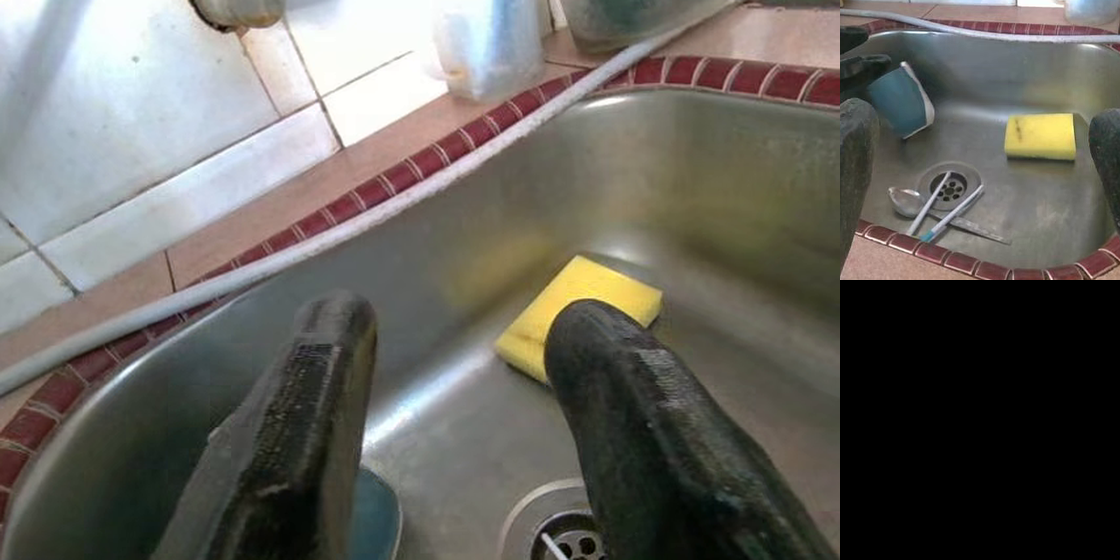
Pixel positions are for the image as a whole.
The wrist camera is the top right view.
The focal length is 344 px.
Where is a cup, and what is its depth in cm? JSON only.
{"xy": [901, 100], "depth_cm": 46.4}
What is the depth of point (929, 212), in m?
0.432
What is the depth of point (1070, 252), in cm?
35.9
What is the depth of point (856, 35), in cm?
32.0
